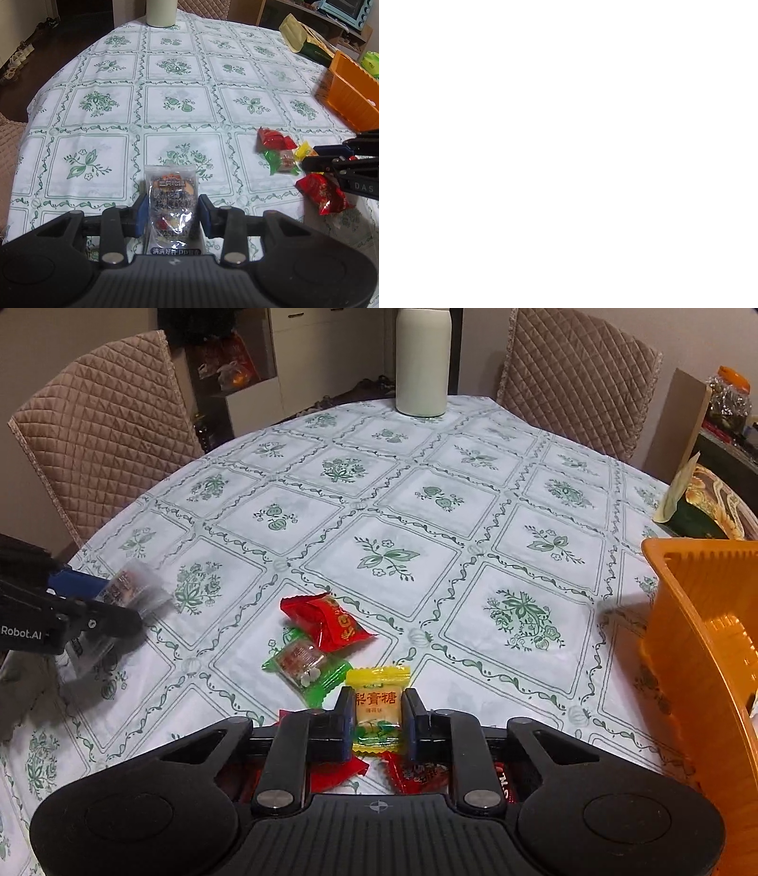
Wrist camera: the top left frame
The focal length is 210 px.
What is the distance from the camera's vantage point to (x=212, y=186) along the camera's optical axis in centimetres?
20.0

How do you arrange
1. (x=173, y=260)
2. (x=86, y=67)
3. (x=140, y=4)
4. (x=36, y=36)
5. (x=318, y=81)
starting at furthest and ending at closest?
1. (x=36, y=36)
2. (x=140, y=4)
3. (x=318, y=81)
4. (x=86, y=67)
5. (x=173, y=260)

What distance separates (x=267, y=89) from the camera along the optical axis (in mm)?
304

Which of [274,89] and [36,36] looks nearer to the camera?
[274,89]

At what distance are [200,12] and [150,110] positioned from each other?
953mm

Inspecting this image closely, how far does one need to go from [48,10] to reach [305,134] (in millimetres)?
3145

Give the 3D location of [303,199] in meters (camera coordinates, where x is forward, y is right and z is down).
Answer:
(0.204, 0.127, 0.051)

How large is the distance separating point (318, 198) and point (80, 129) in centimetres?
26.6

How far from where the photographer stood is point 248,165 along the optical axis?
22.0 centimetres

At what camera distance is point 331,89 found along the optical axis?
30.1 cm

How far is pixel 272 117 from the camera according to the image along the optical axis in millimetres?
268

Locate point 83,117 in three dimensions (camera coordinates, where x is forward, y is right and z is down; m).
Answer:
(0.224, -0.127, -0.044)

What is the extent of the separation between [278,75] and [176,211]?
32.4cm

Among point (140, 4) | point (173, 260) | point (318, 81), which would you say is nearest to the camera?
point (173, 260)

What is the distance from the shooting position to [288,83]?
33.0 cm

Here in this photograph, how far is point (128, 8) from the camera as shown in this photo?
1.01m

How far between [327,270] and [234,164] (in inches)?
6.77

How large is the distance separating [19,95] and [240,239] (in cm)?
185.0

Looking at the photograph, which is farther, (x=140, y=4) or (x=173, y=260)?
(x=140, y=4)

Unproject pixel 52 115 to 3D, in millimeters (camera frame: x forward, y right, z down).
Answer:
(220, -172, -48)

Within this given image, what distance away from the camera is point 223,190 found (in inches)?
7.86

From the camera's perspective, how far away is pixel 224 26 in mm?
440

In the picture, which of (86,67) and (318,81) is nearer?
(86,67)
